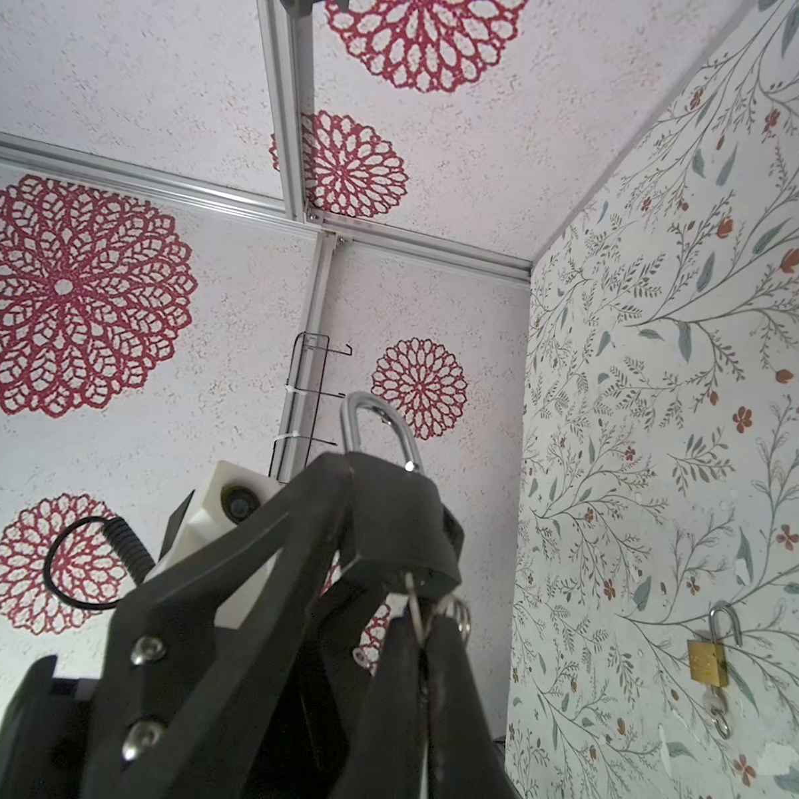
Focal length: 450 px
1. What left-right and up-down translation of the end effector aligns it with the brass padlock, leaving depth alone? Answer in mm. Answer in JSON. Positive means right and down.
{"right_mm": 199, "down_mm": 207}
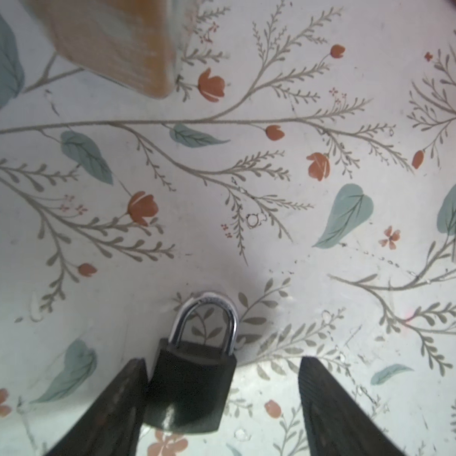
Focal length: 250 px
2. What left-right and up-down translation of the end effector aligns it with the black padlock, leaving depth alone? Answer in mm. Answer in JSON. Count right and down as positive.
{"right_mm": -11, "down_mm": 2}
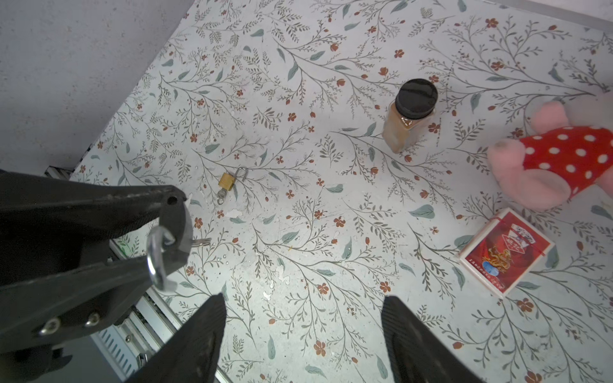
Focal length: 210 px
3. What left-right and up-down translation of the end effector aligns it with the spice jar, leaving depth alone? Answer in mm. Answer in JSON. Use signs: + is right and down.
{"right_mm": 125, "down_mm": -52}
